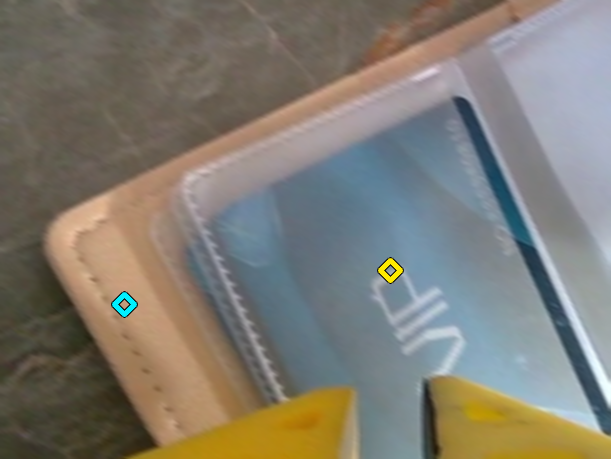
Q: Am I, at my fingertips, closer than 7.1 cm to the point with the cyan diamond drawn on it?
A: yes
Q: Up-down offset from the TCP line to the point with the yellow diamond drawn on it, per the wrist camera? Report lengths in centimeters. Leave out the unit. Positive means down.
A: -0.9
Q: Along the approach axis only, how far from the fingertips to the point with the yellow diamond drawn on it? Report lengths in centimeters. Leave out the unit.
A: 2.4
